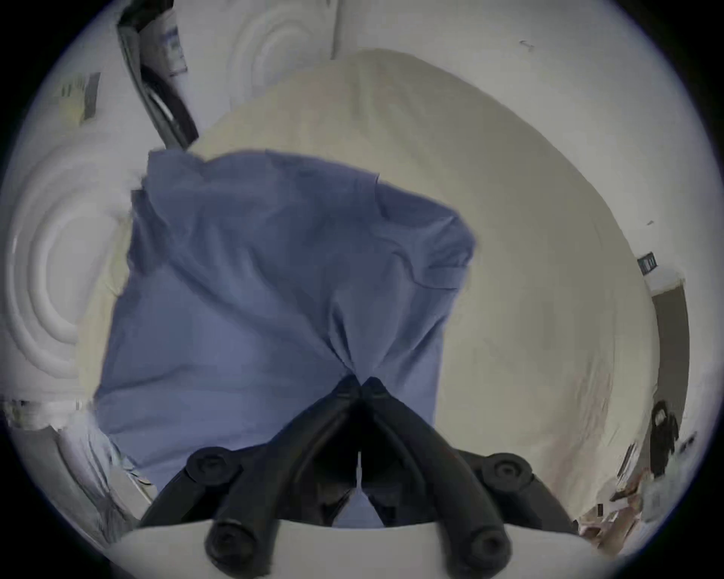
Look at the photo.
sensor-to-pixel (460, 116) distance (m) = 0.355
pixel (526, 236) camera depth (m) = 0.255
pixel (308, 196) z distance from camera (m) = 0.215
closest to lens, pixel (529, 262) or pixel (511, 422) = pixel (511, 422)
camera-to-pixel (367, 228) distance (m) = 0.210
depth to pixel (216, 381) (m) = 0.176
